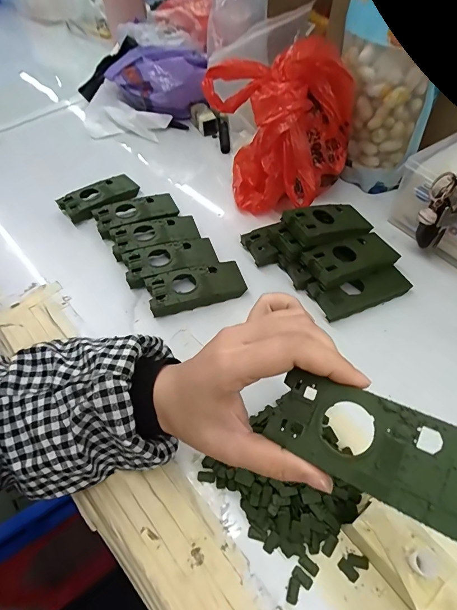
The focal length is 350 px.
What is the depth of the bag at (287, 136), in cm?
41.2
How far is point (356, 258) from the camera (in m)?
0.37
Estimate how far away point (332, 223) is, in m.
0.38
